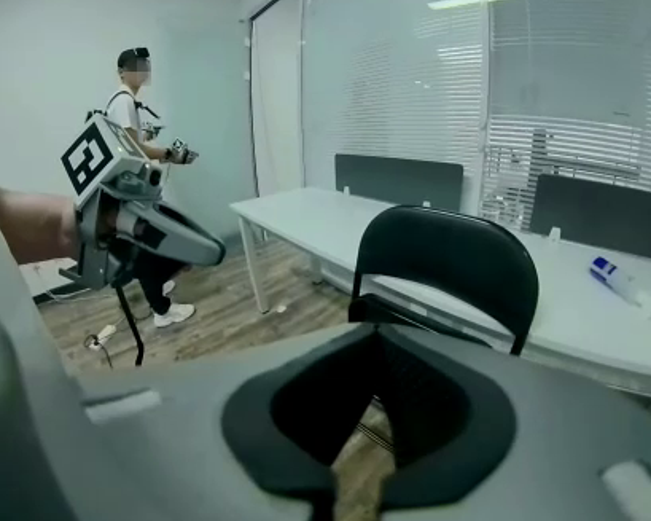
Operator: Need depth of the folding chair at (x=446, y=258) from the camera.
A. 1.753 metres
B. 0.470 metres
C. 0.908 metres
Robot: B
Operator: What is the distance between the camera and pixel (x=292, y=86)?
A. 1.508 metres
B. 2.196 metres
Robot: A
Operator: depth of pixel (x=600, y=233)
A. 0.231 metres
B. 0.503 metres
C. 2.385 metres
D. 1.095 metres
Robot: B
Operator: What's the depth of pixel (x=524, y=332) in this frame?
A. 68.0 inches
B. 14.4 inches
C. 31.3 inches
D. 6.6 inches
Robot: B
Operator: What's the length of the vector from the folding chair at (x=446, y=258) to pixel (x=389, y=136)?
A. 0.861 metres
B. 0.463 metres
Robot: A
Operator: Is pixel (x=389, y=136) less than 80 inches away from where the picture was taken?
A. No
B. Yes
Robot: B
